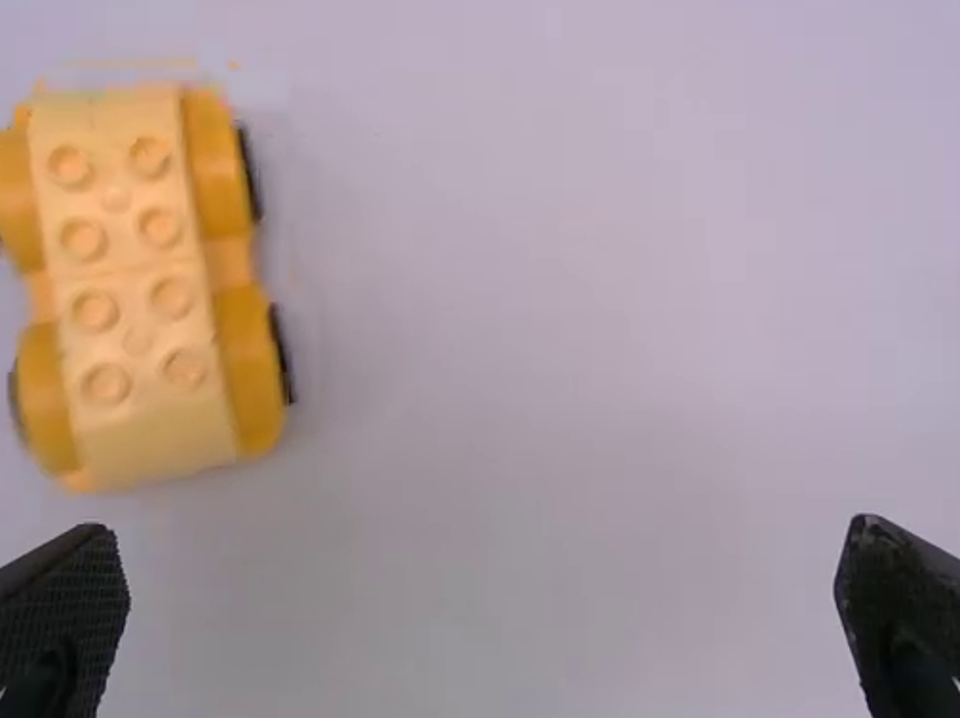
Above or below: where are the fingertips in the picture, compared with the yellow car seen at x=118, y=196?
below
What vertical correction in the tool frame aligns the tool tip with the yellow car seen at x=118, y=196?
up by 2.0 cm
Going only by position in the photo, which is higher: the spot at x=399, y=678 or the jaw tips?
the jaw tips
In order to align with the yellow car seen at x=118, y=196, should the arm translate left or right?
left
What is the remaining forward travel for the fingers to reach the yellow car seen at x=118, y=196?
around 8.4 cm
